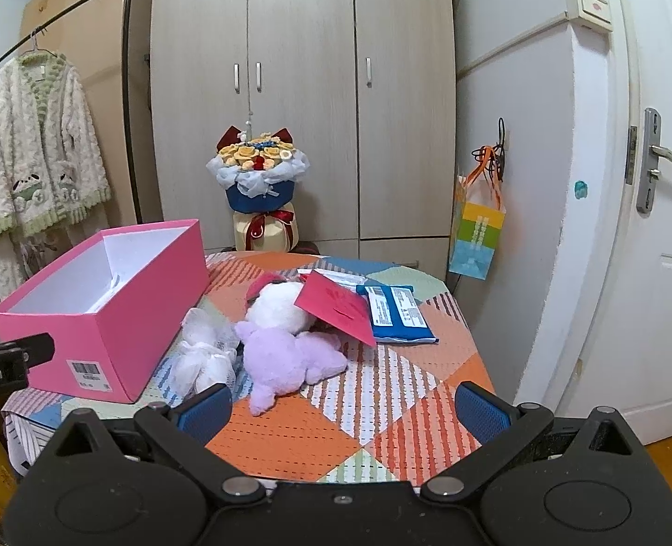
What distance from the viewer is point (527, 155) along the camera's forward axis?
27.04 inches

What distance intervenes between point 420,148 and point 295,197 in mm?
460

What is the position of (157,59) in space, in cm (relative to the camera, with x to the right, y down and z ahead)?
(-60.9, -75.5, 91.5)

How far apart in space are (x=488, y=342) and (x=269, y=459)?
0.842 m

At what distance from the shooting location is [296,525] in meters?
0.044

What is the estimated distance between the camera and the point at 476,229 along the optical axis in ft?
2.588

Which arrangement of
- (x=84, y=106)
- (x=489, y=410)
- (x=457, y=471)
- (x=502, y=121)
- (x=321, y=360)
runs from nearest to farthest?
1. (x=457, y=471)
2. (x=489, y=410)
3. (x=321, y=360)
4. (x=502, y=121)
5. (x=84, y=106)

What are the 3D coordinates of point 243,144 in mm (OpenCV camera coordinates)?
(-261, -368, 916)

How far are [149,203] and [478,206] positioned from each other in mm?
1243

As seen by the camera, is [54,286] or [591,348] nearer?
[54,286]

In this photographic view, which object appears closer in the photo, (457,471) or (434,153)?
(457,471)

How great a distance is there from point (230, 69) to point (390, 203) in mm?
725

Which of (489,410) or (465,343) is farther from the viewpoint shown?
(465,343)

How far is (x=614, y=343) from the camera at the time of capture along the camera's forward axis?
0.608 metres

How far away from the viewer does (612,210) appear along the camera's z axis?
527 millimetres

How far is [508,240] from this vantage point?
80.9 centimetres

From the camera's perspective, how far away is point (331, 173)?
3.739 feet

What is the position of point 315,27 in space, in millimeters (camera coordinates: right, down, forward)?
(-71, -813, 934)

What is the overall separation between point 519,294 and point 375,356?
0.547m

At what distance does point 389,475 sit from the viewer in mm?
234

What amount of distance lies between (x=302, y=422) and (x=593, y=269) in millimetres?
655

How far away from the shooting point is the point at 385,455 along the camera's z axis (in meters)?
0.252

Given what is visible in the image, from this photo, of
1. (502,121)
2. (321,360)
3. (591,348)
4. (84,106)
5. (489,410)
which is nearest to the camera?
(489,410)
